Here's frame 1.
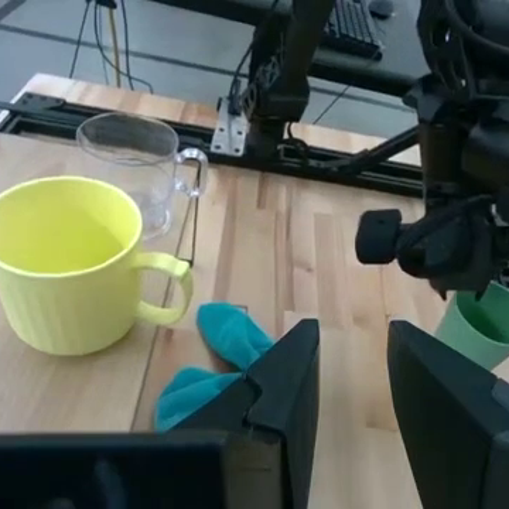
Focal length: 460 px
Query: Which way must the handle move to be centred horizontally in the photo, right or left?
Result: right
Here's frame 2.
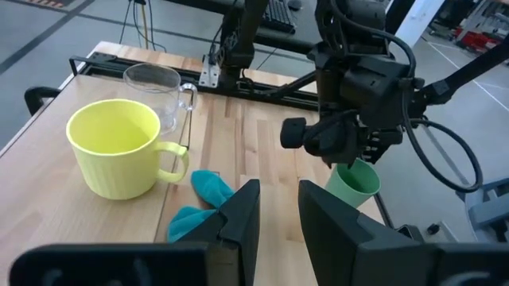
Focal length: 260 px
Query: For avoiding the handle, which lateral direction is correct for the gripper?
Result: right
